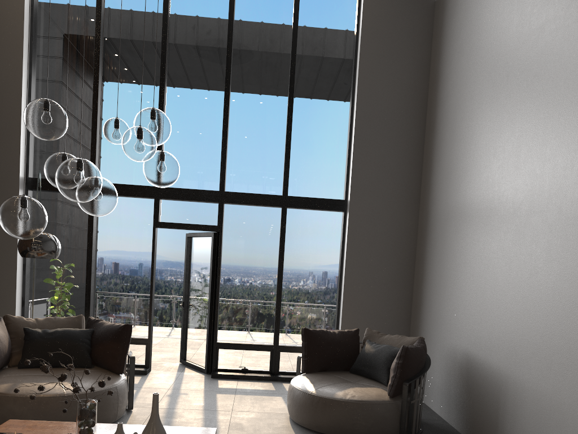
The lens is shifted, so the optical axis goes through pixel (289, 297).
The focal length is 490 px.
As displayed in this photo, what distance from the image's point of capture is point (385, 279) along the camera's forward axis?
22.0ft

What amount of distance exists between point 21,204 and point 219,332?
4.42 m

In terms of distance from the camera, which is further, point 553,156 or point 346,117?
point 346,117

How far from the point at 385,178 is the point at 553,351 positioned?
3.74m

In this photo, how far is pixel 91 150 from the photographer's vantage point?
653cm

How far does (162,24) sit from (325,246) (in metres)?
3.61

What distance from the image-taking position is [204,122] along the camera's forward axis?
22.0 ft

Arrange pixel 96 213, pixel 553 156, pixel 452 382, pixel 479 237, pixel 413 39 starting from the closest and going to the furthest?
pixel 96 213 < pixel 553 156 < pixel 479 237 < pixel 452 382 < pixel 413 39

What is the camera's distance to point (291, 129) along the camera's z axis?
666 cm

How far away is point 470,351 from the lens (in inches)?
190

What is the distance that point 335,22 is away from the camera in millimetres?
6712

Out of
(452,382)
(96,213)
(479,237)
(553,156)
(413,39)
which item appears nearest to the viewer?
(96,213)

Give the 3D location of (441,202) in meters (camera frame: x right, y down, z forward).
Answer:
(1.81, -1.12, 5.85)

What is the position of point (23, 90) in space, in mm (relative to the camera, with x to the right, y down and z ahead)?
(-3391, -2643, 6321)

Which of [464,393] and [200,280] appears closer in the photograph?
[464,393]

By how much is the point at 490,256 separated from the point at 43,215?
12.1ft

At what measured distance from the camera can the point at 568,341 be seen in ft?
10.9

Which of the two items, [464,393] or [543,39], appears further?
[464,393]

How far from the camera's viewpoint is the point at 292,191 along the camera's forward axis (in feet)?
22.4

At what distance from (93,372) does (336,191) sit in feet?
13.0

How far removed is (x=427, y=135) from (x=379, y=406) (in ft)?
12.6

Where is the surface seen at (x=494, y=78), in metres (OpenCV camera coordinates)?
(1.94, -2.06, 4.66)

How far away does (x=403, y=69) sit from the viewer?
21.5 feet
